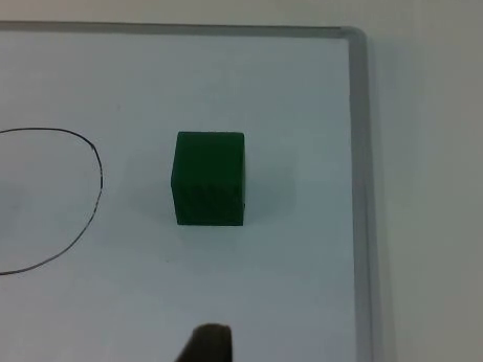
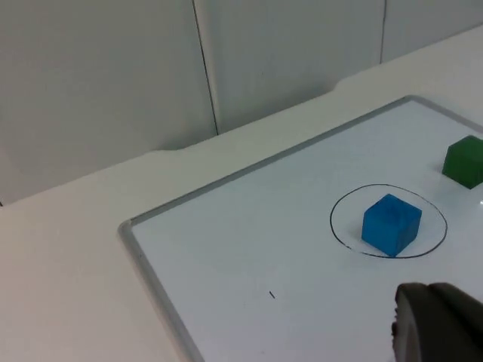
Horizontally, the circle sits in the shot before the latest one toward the left.
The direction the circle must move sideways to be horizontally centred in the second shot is left.
